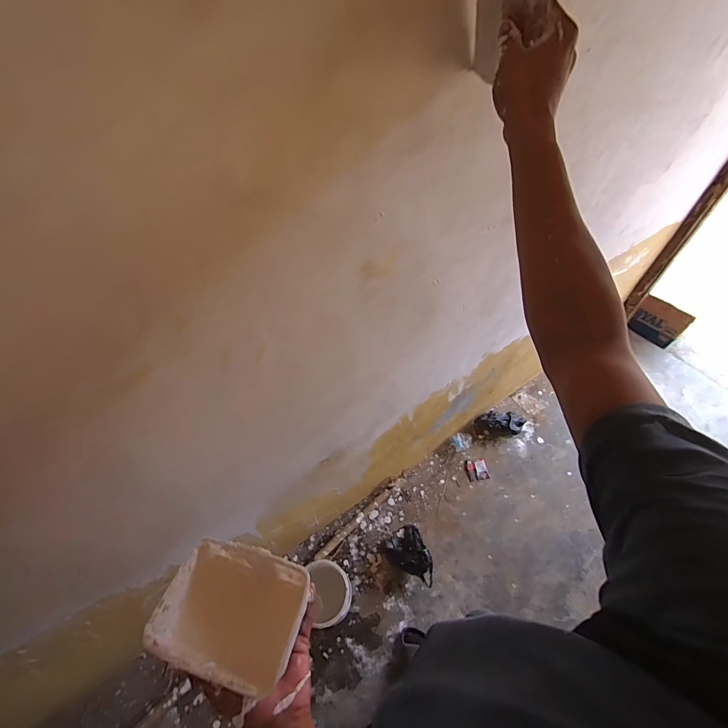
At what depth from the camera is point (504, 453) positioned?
5.150 ft

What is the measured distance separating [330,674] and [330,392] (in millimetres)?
1014

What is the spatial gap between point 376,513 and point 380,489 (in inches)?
3.87

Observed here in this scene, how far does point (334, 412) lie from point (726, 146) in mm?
1502

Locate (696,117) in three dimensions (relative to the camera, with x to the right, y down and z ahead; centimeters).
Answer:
(82.6, -61.3, 86.9)

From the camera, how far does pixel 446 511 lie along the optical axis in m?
1.449

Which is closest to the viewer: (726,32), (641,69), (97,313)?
(97,313)

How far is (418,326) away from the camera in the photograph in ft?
2.672

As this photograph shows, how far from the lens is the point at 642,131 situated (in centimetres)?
75.8

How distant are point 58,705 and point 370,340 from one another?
1519mm

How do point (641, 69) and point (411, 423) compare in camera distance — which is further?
point (411, 423)

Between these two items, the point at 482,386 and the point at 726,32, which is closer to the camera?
the point at 726,32

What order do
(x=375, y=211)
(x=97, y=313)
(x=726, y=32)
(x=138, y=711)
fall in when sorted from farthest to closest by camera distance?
1. (x=138, y=711)
2. (x=726, y=32)
3. (x=375, y=211)
4. (x=97, y=313)

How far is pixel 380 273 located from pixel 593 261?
1.099ft

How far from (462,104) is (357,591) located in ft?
4.726

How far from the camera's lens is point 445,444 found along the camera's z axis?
1.656 m

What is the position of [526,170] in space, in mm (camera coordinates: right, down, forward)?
(168, -201, 362)

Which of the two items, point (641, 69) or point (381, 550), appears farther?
point (381, 550)

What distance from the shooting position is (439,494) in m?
1.484

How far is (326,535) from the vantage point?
4.555 feet

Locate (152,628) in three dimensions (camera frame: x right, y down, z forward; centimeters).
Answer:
(-24.4, 30.5, 40.3)

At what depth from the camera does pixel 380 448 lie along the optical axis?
1.170m

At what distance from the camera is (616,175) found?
824 mm
